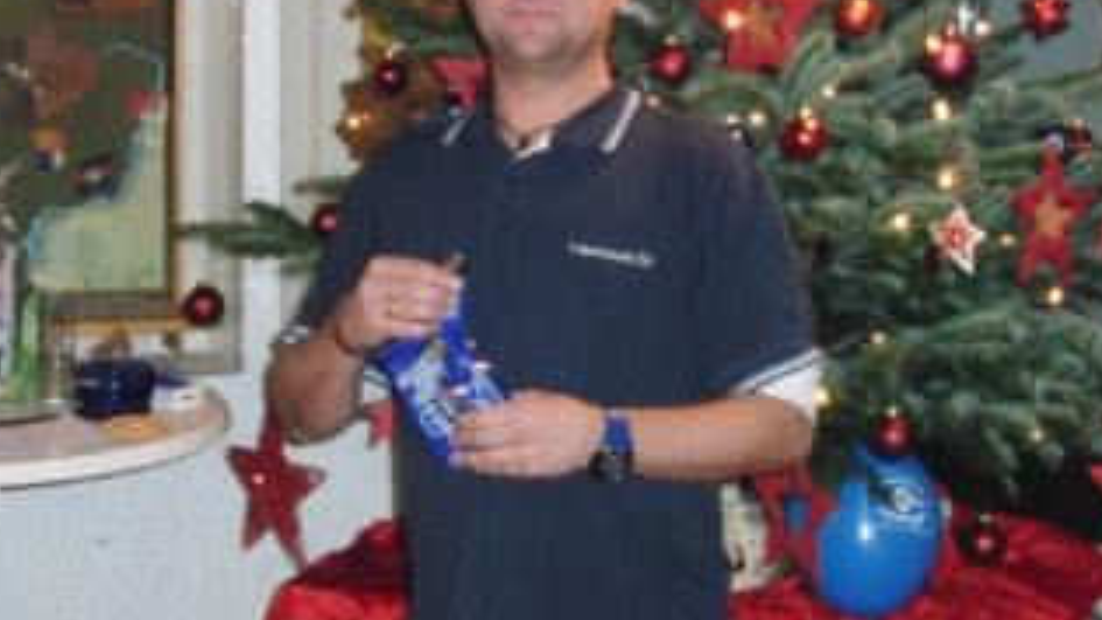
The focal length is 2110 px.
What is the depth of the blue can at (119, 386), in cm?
269.2
